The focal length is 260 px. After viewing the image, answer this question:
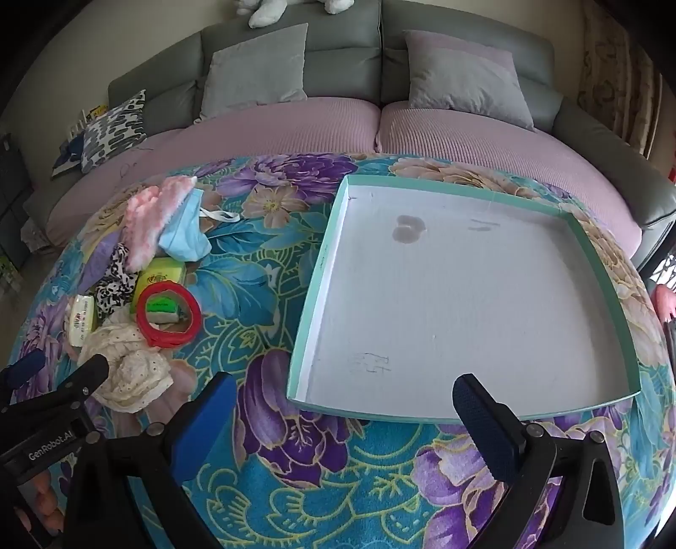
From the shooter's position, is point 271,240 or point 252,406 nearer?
point 252,406

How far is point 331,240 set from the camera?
0.21 m

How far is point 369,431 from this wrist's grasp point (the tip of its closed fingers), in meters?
0.05

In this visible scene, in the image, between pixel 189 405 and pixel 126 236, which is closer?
pixel 189 405

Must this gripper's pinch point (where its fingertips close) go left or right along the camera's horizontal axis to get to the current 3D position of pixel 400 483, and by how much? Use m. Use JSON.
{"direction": "right", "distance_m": 0.033}

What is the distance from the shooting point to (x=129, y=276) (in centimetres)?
17.3

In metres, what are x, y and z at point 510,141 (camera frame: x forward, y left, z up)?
(0.421, -0.382, 0.357)

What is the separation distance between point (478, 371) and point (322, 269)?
0.14 meters

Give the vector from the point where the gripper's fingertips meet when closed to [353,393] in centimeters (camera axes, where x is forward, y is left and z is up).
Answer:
(3.1, -0.6, -2.5)

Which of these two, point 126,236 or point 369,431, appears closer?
point 369,431

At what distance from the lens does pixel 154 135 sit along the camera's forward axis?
75.1cm

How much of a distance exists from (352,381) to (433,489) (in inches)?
3.56

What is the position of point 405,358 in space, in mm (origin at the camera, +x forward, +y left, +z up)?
(171, -43, -41)

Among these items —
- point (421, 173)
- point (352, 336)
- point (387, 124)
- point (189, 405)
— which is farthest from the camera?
point (387, 124)

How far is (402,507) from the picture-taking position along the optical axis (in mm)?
113

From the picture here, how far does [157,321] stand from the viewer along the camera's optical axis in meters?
0.19

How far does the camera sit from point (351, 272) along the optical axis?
0.22m

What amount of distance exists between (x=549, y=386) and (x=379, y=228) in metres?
0.21

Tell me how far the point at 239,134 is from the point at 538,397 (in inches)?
26.62

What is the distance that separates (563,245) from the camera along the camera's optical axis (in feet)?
0.73

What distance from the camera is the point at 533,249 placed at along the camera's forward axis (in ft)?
0.73

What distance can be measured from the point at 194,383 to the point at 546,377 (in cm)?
27.0

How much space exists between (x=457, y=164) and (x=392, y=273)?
26.6cm

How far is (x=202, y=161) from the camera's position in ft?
1.37

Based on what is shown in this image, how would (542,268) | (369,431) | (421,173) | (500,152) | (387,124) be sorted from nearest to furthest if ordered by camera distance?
(369,431), (542,268), (421,173), (500,152), (387,124)

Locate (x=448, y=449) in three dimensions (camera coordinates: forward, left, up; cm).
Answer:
(13.4, -6.6, -9.5)

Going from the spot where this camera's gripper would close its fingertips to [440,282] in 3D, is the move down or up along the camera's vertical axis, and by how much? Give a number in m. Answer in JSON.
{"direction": "up", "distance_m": 0.049}
